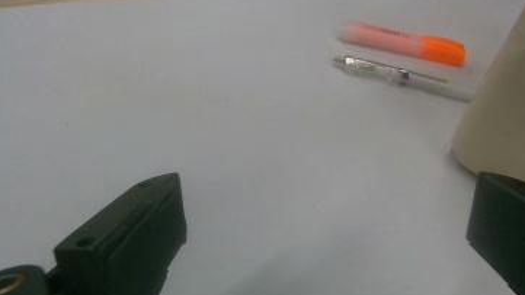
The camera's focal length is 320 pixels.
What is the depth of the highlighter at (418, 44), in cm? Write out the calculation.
Physical size ≈ 11.6 cm
Edge pixels: (341, 27), (464, 55)
Apparent size = sqrt((464 - 341)^2 + (55 - 27)^2) = 126 px
Depth = focal length * physical size / apparent size = 320 * 11.6 / 126 = 29.5 cm
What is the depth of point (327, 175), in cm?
18.3
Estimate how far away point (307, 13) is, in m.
0.34
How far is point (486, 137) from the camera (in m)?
0.17
